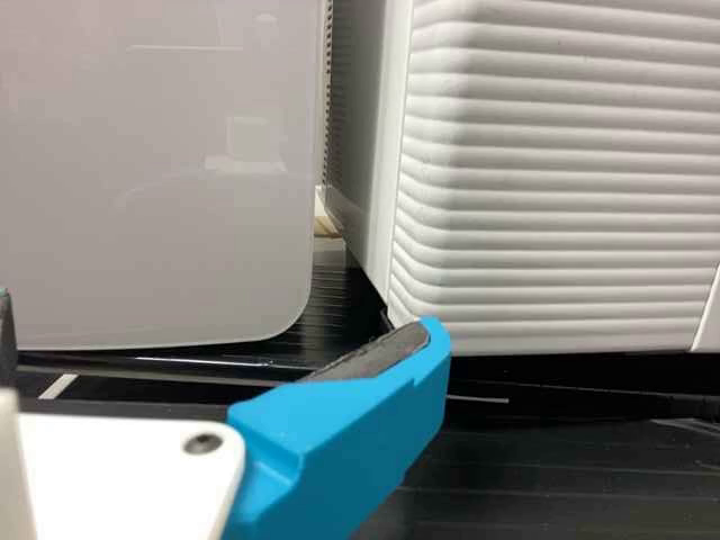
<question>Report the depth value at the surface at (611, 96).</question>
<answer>Approximately 183 millimeters</answer>
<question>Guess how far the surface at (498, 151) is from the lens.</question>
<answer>Approximately 185 millimeters</answer>
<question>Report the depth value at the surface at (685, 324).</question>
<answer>Approximately 219 millimeters</answer>
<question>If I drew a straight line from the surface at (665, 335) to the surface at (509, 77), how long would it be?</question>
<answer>Approximately 131 millimeters</answer>
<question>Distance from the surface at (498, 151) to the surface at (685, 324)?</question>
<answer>Approximately 117 millimeters</answer>
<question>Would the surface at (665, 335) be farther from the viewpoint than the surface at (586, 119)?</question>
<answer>Yes</answer>
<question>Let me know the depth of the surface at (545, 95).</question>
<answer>Approximately 181 millimeters</answer>
